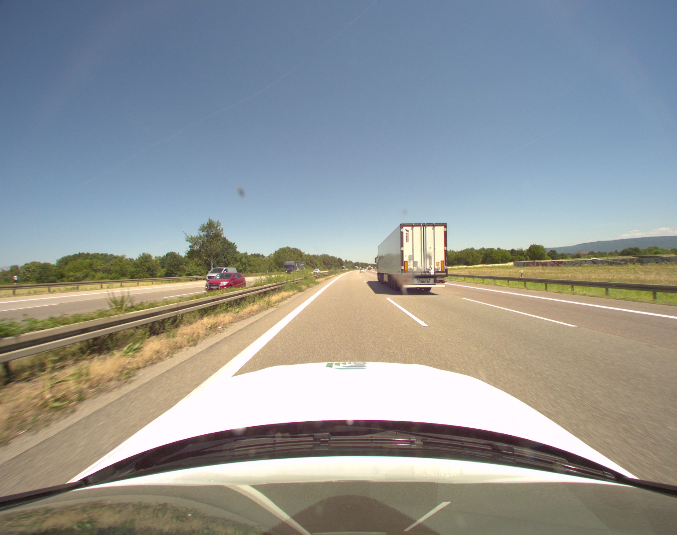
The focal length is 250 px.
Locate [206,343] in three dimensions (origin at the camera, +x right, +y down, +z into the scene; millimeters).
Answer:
(-2839, 1592, 5278)

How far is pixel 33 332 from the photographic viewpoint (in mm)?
3414

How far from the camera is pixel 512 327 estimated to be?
630 cm

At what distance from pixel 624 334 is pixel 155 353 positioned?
9.66m

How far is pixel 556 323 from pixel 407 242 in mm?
7587

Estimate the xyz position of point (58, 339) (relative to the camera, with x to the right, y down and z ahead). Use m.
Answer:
(-4.17, 1.07, 3.72)

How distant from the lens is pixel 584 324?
6660 millimetres

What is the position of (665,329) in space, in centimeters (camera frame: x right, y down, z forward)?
(770, 150, 605)

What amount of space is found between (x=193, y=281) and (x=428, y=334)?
39.0 metres

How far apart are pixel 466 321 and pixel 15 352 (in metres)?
8.53

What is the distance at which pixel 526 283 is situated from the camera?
75.0 ft

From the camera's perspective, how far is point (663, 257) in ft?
156

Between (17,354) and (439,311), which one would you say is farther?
(439,311)

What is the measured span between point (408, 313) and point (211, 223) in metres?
48.5

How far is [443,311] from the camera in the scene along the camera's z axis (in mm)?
8702

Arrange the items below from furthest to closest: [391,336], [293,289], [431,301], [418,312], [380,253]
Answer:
[380,253] > [293,289] > [431,301] > [418,312] > [391,336]

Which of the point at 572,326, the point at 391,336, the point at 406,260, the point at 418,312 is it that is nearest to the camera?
the point at 391,336

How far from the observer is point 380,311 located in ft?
28.9

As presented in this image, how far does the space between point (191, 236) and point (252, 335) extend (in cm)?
4710

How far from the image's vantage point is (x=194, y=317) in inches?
275

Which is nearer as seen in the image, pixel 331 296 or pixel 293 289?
pixel 331 296

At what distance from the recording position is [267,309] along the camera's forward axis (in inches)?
381

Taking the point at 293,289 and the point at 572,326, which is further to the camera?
the point at 293,289
